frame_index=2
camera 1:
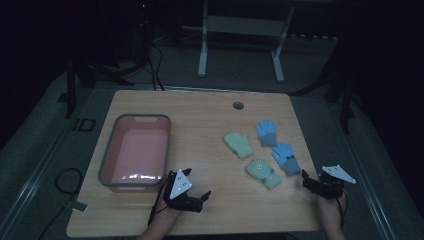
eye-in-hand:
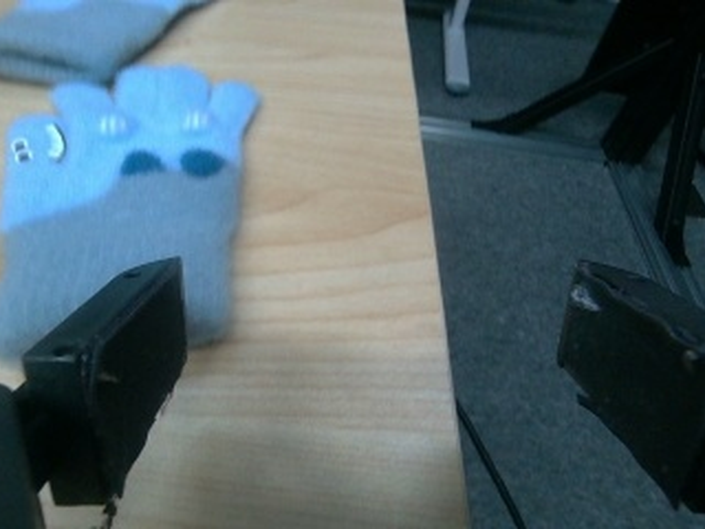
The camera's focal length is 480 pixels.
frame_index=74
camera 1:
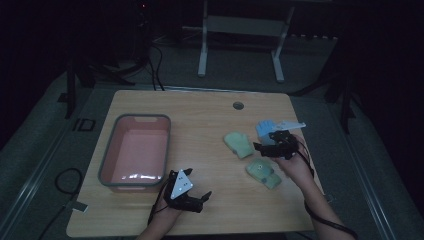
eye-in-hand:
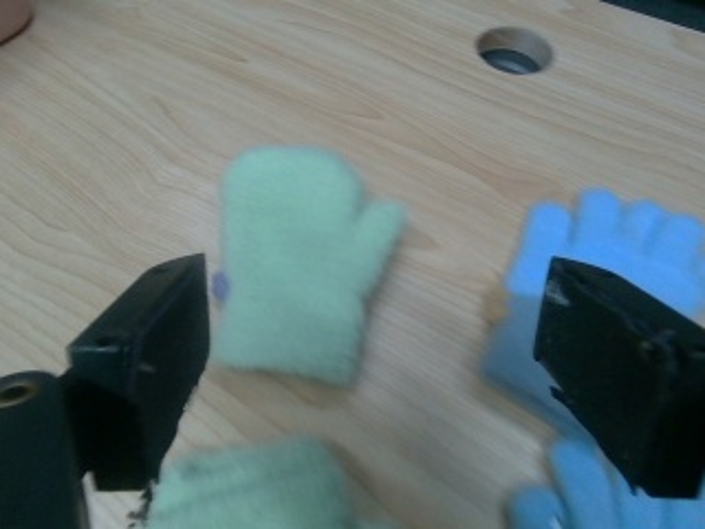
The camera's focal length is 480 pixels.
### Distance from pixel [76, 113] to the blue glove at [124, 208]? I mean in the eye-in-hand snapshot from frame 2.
54 millimetres.

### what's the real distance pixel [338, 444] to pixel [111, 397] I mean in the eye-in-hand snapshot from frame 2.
61 millimetres.

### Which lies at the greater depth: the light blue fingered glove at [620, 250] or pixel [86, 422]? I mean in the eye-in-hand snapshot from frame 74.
The light blue fingered glove at [620, 250].

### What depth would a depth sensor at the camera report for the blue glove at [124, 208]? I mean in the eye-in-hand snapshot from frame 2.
131 millimetres.

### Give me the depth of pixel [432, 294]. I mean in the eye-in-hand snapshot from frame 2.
143 millimetres.

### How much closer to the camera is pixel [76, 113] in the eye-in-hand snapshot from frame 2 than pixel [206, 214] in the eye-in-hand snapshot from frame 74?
82 millimetres.

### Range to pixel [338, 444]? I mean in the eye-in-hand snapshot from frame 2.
113 millimetres.

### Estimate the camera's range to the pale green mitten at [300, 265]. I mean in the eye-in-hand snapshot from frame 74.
205 millimetres.

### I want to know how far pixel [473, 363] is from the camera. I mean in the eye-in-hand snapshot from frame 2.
1026 millimetres.

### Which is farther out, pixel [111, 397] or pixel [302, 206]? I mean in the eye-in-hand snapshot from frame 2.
Pixel [302, 206].

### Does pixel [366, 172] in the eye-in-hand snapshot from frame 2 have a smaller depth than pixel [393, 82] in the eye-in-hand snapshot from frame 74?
Yes.

